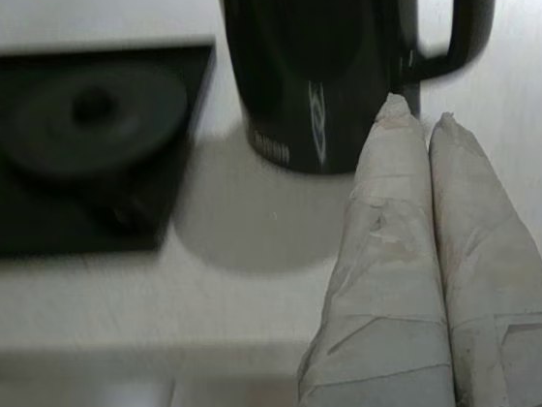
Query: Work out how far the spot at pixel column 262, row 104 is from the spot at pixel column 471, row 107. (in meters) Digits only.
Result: 0.174
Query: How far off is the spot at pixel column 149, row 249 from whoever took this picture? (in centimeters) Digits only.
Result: 41.9
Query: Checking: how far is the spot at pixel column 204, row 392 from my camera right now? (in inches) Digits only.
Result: 51.7
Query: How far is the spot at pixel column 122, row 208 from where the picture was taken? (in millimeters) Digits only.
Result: 433
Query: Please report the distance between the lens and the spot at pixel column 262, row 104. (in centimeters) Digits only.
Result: 41.9
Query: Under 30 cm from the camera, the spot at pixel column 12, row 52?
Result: No.
